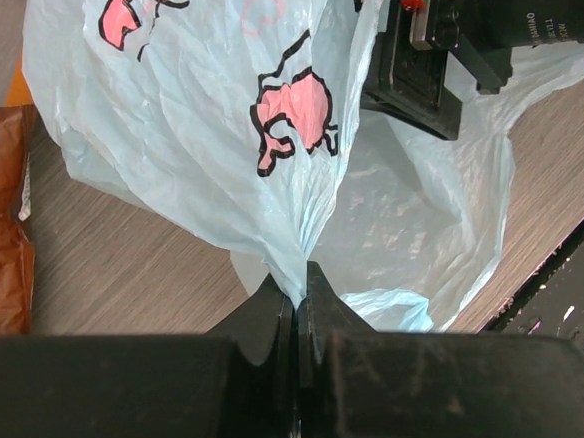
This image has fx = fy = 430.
In terms of distance to the camera, which is greater: the spot at column 185, row 188 or the spot at column 449, row 126? Answer: spot at column 449, row 126
Which of these is closer to the viewer: the spot at column 288, row 226 or the spot at column 560, row 279? Answer: spot at column 288, row 226
Who's farther from the camera here, the spot at column 325, row 183 or the spot at column 398, row 28? Answer: spot at column 398, row 28
Let me know the depth of the spot at column 62, row 202. Give it in millimeters. Just the number. Answer: 338
Determine the distance from the spot at column 560, row 279 to the spot at column 449, row 126. Give it in millimeters. Just the number. Answer: 209
